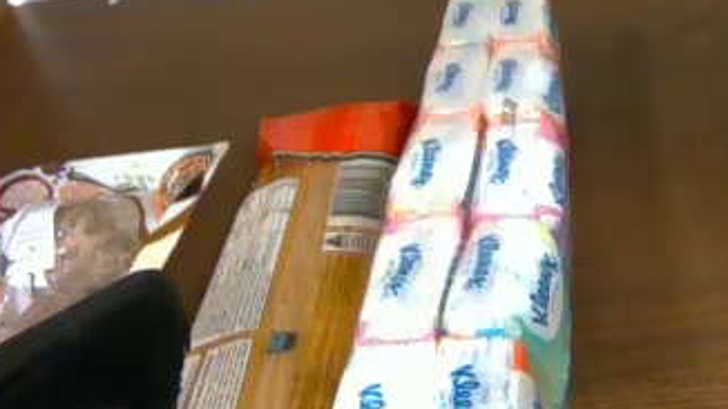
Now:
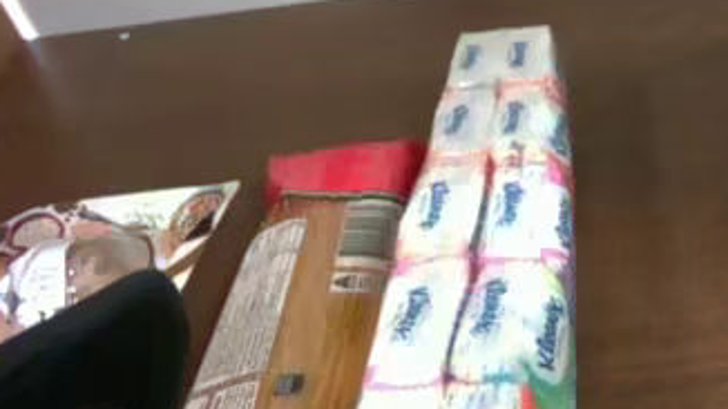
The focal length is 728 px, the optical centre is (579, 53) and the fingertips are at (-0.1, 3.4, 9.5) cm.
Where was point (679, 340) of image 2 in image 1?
[676, 296]
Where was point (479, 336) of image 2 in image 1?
[471, 292]
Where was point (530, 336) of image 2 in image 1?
[523, 292]
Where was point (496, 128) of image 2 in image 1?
[489, 86]
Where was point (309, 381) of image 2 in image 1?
[302, 338]
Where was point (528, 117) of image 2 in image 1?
[521, 74]
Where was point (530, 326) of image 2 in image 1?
[523, 282]
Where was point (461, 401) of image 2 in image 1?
[453, 355]
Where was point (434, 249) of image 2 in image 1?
[426, 206]
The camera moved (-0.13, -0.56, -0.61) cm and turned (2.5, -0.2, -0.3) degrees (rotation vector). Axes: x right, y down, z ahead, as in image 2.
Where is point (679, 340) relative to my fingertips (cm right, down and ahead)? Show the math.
Same point in image 1: (676, 296)
Lens distortion: small
Corrected for the turn = (676, 296) rotated by (-2.5, 0.2, 0.3) degrees = (679, 332)
Parallax in y = 332 - 340 = -8 px, too small to triangulate
Depth ~ 29.7 cm
Right of the camera = (x - centre x) * depth / focal length = (679 - 579) * 29.7 / 728 = 4.1 cm
Down from the camera = (y - centre y) * depth / focal length = (340 - 53) * 29.7 / 728 = 11.7 cm
From the fingertips = (right, down, depth) - fingertips = (4.1, 11.7, 29.7) - (-0.1, 3.4, 9.5) = (4.2, 8.3, 20.2) cm
Is that point where the fingertips would close? no
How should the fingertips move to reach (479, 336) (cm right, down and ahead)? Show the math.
Same point in image 1: (471, 292)
Lens distortion: small
Corrected for the turn = (471, 292) rotated by (-2.5, 0.2, 0.3) degrees = (471, 327)
Parallax in y = 327 - 336 = -9 px, too small to triangulate
Depth ~ 22.8 cm
Right of the camera = (x - centre x) * depth / focal length = (479 - 579) * 22.8 / 728 = -3.1 cm
Down from the camera = (y - centre y) * depth / focal length = (336 - 53) * 22.8 / 728 = 8.9 cm
From the fingertips = (right, down, depth) - fingertips = (-3.1, 8.9, 22.8) - (-0.1, 3.4, 9.5) = (-3.0, 5.5, 13.3) cm
Is that point where the fingertips would close? no
